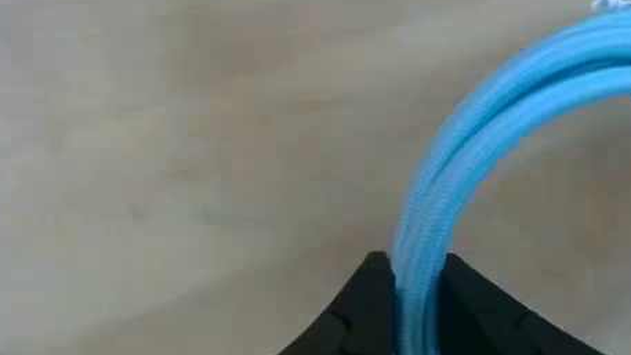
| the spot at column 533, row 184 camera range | 5 in. |
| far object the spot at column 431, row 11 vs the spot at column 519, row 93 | The spot at column 431, row 11. |
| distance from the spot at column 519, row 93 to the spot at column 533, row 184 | 2 in. |
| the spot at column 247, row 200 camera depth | 5 in. |
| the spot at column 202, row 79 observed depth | 4 in. |
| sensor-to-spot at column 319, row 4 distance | 4 in. |
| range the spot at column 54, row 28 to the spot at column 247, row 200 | 2 in. |
